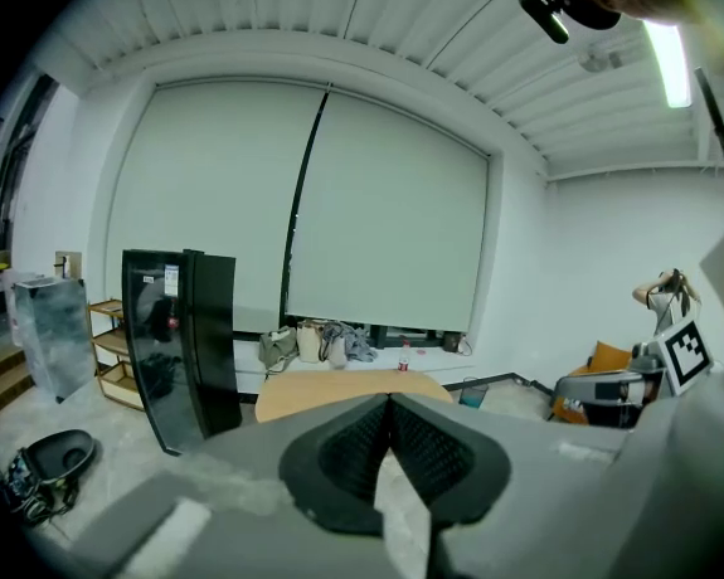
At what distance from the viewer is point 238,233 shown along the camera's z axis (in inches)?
46.75

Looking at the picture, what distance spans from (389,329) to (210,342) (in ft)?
4.76

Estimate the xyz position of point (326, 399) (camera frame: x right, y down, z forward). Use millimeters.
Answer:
(-171, 510, 803)

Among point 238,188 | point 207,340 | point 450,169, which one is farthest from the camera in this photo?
point 450,169

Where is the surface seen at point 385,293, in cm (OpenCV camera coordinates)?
(19.3, 3.6, 151.7)

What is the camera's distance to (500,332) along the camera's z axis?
1643 mm

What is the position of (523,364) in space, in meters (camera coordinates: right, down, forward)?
(2.040, 0.960, 1.826)

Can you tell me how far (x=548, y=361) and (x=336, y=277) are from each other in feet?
8.35

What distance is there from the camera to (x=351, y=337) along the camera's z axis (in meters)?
1.25

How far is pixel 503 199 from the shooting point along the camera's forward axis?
57.04 inches

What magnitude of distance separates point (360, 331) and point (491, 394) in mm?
1520

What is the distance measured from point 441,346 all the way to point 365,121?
219.8 cm

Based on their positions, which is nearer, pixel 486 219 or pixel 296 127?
pixel 296 127

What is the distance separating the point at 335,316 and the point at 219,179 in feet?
4.39

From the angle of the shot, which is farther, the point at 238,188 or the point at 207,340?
the point at 238,188

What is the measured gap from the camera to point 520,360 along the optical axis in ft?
5.95

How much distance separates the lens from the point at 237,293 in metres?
1.24

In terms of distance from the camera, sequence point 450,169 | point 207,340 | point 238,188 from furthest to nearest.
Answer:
point 450,169 > point 238,188 > point 207,340

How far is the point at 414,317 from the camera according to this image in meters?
1.59

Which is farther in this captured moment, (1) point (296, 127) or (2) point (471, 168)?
(2) point (471, 168)

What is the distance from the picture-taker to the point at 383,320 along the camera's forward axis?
1545 mm

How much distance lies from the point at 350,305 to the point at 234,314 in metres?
0.87

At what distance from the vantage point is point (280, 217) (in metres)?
1.24
